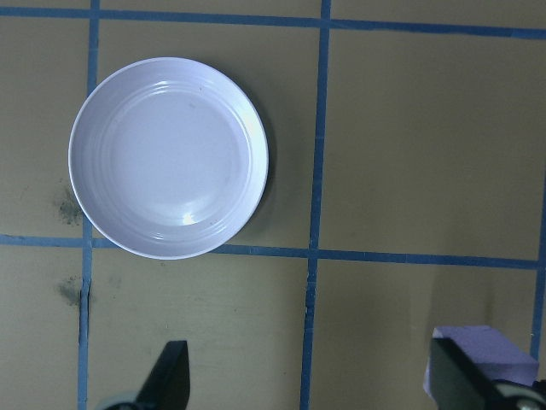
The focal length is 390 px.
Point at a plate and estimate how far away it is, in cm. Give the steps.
Location: (168, 157)
Endpoints: (168, 57), (168, 259)
Apparent size = 259 - 57 = 202 px
Actual size ≈ 19.6 cm
Distance from the camera = focal length · actual size / apparent size = 390 · 19.6 / 202 = 37.8 cm
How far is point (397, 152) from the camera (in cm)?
40.6
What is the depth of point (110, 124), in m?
0.40
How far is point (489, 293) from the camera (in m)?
0.41
